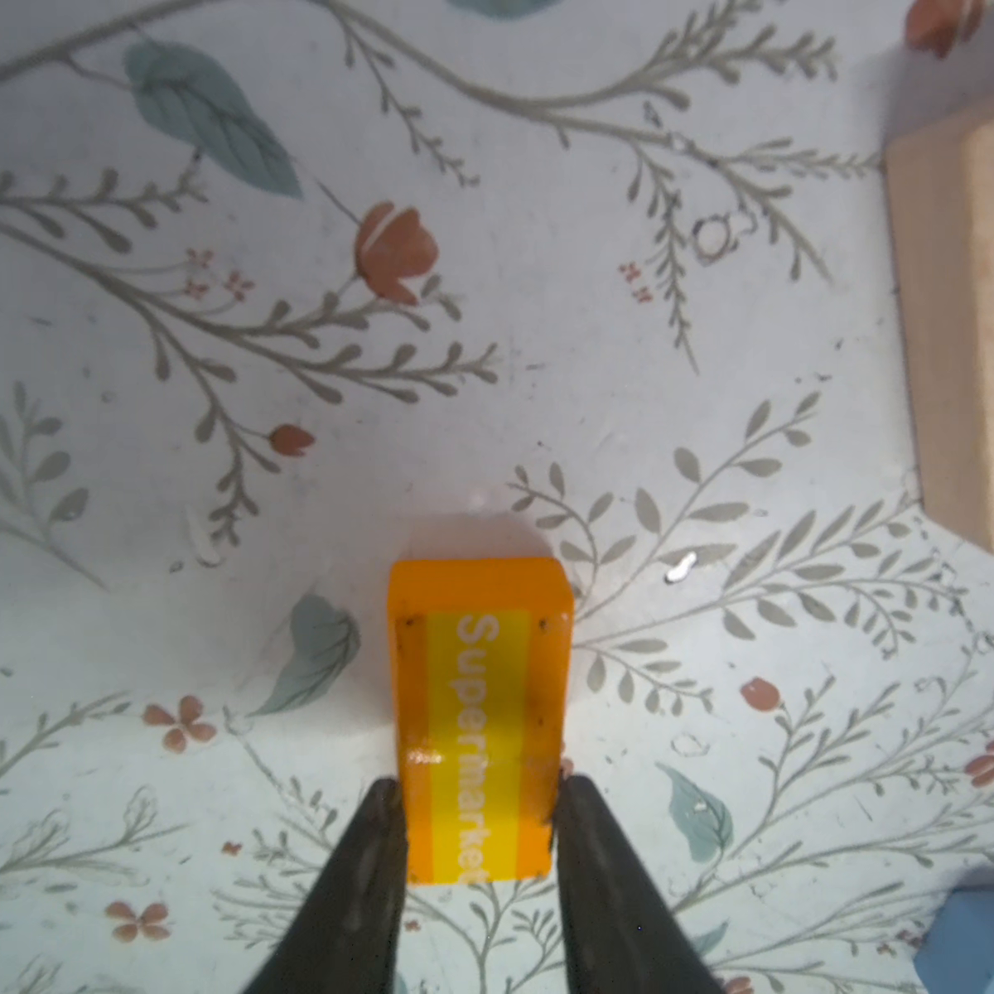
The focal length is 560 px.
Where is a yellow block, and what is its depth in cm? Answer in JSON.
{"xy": [481, 615], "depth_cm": 8.2}
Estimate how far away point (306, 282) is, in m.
0.079
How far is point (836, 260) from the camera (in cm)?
8.3
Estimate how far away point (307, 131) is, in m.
0.073
